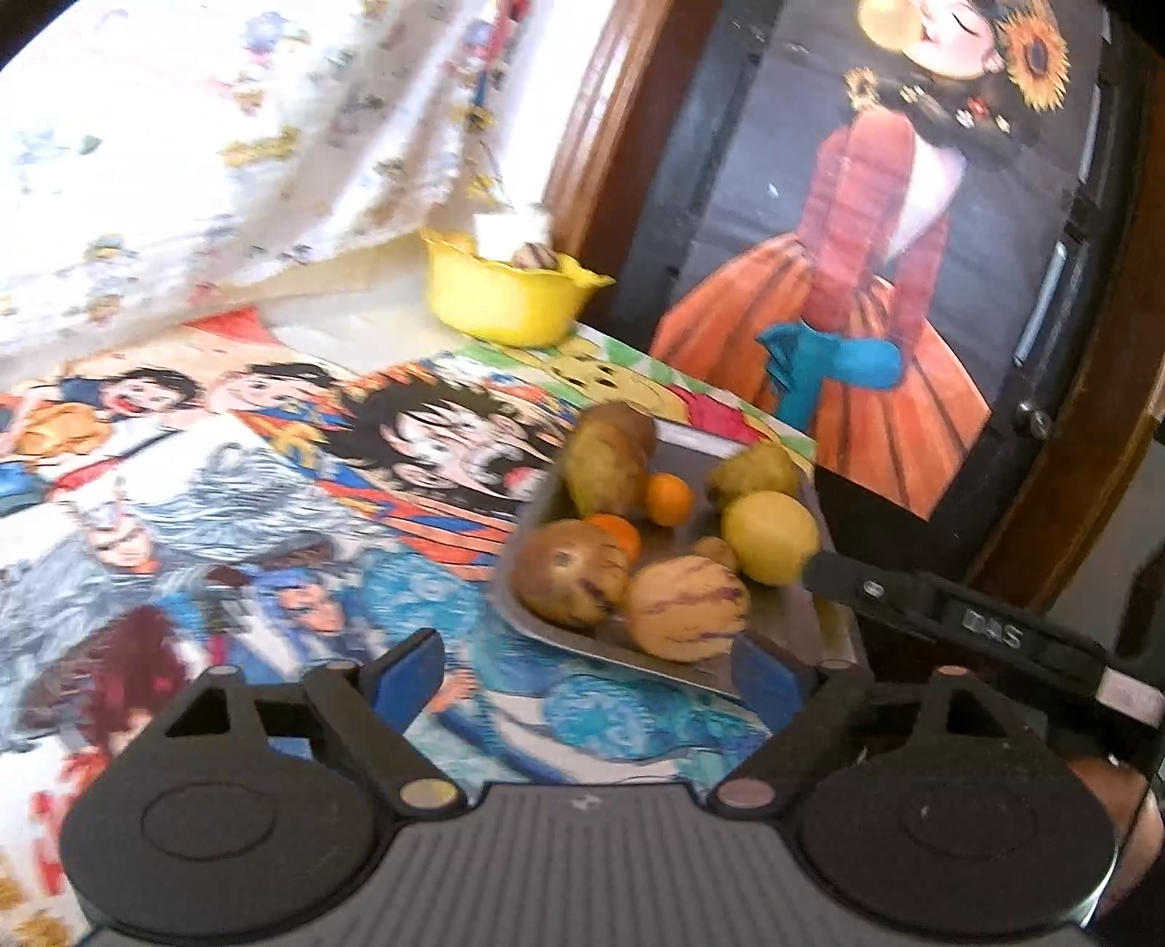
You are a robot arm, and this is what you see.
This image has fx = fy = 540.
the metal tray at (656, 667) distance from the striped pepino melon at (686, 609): 2.9 cm
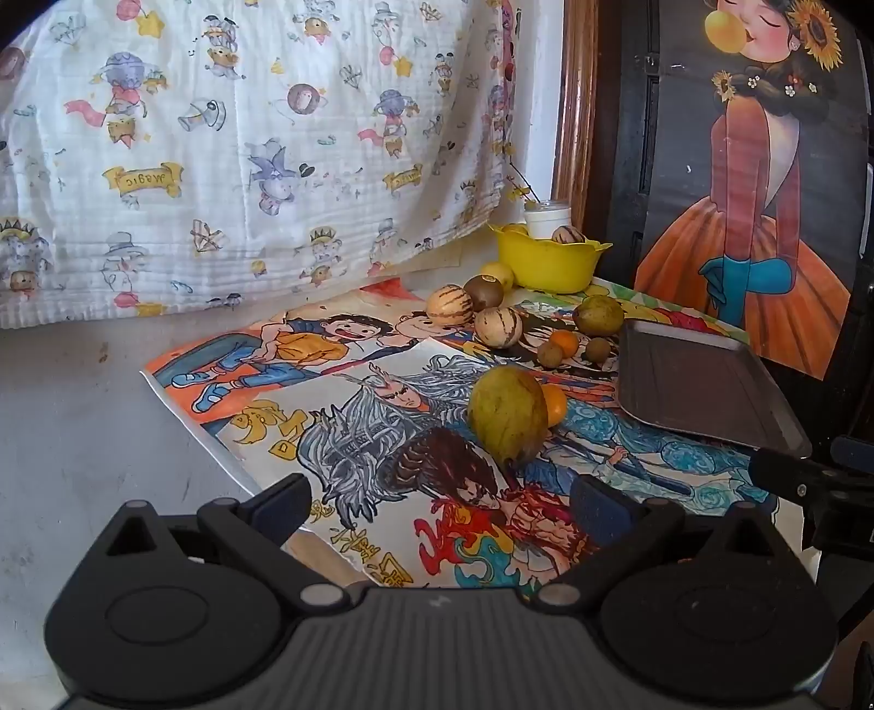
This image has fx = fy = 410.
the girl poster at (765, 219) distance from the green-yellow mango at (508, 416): 93.1 cm
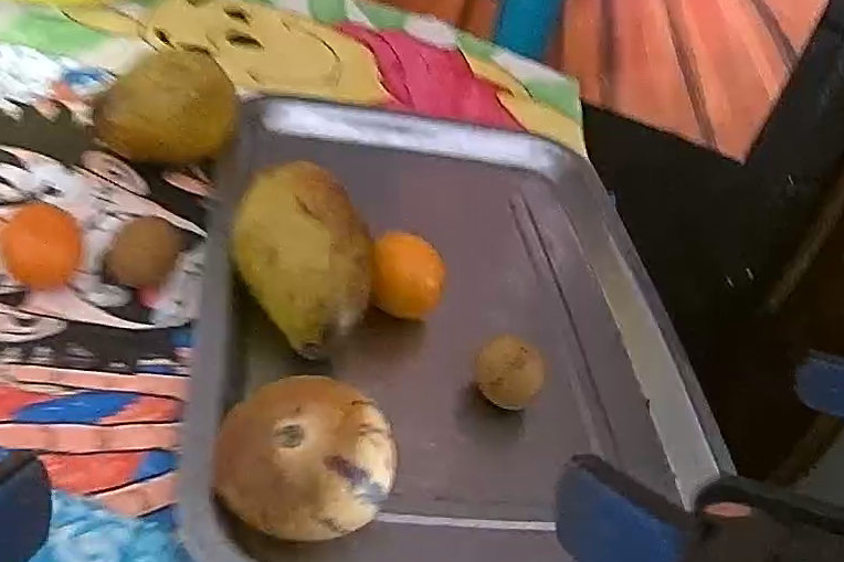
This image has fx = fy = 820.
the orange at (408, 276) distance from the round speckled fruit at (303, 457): 11.8 cm
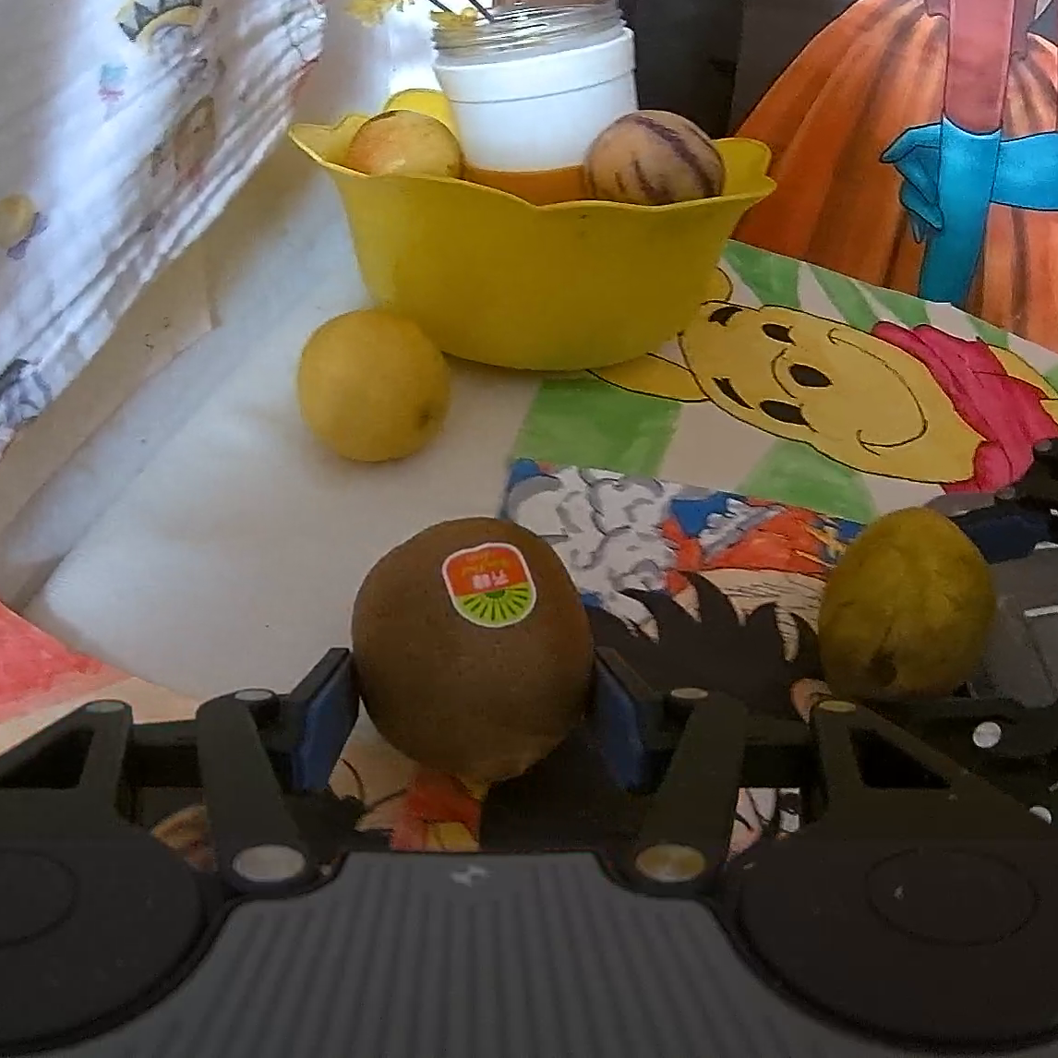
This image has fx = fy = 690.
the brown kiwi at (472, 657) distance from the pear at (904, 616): 11.6 cm
